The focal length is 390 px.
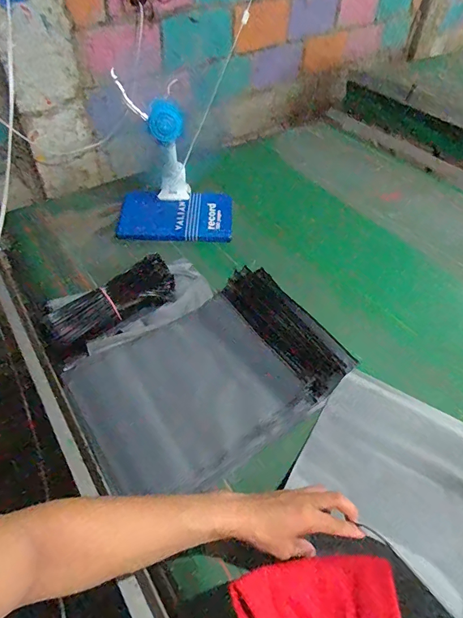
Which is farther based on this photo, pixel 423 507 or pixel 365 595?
pixel 423 507

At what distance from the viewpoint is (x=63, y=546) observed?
14.05 inches

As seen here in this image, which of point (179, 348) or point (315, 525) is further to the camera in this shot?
point (179, 348)

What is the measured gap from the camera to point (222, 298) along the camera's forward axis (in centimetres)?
81.1

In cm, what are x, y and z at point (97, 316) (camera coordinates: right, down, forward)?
(-26.9, 1.5, 78.8)

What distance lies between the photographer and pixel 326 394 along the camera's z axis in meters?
0.688

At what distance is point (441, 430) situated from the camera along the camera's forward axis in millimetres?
668

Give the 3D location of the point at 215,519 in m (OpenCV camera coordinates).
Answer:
(-0.018, 0.242, 0.452)

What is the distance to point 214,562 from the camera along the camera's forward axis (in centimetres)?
51.6

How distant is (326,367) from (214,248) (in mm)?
462

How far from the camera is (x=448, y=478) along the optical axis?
25.00 inches

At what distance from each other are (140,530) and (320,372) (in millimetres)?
405

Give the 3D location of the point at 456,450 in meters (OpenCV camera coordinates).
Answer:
(0.373, 0.234, 0.650)

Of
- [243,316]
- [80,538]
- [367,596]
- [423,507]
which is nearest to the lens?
[80,538]

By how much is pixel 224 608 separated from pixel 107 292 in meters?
0.561

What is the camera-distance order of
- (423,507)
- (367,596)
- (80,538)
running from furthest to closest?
(423,507), (367,596), (80,538)

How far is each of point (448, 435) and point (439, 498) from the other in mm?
102

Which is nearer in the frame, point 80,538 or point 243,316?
point 80,538

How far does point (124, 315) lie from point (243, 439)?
0.356 m

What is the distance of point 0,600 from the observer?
30.8 centimetres

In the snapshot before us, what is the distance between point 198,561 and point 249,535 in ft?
0.344

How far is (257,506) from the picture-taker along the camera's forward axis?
1.545 feet

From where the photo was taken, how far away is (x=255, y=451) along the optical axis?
616mm
